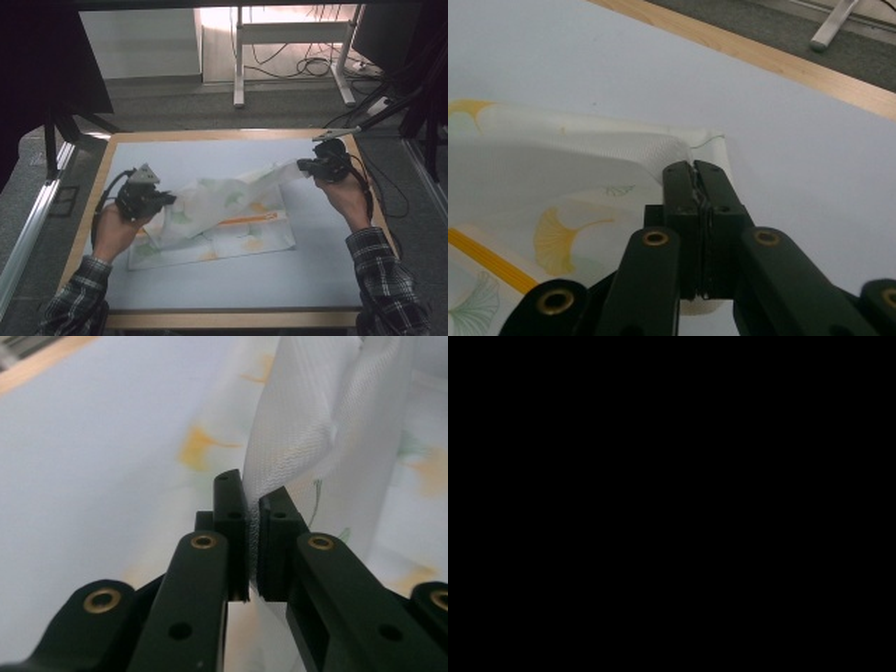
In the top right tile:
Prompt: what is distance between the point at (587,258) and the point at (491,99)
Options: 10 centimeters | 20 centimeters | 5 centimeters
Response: 20 centimeters

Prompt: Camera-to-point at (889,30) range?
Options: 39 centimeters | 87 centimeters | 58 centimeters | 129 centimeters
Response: 129 centimeters

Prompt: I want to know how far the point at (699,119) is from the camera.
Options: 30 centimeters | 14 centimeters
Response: 30 centimeters

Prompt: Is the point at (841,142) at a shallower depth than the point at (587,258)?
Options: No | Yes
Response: No

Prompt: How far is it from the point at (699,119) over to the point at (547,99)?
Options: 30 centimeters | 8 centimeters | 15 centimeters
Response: 15 centimeters

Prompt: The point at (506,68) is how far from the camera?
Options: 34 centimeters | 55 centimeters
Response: 34 centimeters

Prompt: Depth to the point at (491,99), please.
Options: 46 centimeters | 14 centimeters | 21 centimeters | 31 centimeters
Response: 31 centimeters

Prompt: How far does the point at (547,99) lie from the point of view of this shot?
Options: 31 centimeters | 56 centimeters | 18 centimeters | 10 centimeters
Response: 31 centimeters

